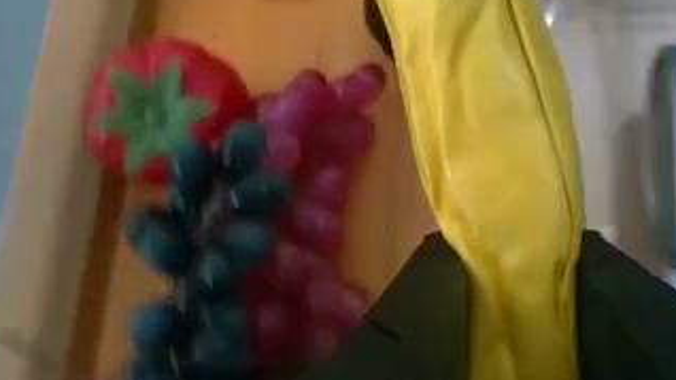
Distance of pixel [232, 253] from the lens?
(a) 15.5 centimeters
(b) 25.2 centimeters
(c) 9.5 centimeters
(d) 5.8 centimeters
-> b
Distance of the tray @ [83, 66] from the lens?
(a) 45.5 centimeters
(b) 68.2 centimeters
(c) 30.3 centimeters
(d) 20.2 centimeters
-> c
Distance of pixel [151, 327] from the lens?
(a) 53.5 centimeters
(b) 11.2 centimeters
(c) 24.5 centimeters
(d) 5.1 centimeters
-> c
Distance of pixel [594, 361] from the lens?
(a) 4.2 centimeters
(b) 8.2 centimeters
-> b
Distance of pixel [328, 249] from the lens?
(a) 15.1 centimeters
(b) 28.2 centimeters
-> b
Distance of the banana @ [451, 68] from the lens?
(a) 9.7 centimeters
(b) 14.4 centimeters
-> a
